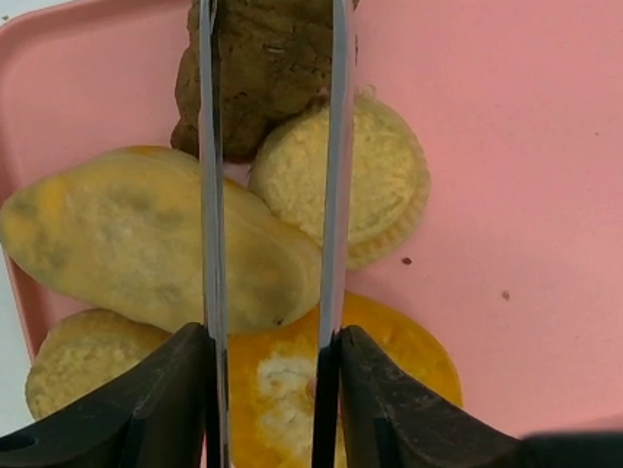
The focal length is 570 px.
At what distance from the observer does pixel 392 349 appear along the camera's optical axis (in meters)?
0.20

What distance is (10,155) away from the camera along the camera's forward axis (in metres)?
0.24

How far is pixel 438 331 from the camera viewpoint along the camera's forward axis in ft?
0.76

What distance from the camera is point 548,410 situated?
0.760ft

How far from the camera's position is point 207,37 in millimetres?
180

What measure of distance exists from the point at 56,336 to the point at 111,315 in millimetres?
21

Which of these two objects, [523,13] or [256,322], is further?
[523,13]

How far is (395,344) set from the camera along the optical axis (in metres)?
0.20

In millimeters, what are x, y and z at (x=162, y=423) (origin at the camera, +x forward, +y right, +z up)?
(88, -24, -30)

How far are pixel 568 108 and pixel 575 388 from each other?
4.45 inches

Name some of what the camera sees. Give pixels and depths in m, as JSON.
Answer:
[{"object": "dark brown chunk", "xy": [265, 43], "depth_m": 0.180}]

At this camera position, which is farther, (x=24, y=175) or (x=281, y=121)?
(x=24, y=175)

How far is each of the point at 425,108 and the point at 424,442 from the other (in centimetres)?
18.3

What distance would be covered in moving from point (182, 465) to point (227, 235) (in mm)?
87

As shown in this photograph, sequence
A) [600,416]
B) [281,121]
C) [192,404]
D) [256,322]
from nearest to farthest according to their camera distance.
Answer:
[192,404]
[256,322]
[281,121]
[600,416]

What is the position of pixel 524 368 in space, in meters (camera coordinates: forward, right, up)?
(0.232, 0.087, -0.055)

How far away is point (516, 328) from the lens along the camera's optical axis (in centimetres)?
23.2

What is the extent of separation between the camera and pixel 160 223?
186 millimetres
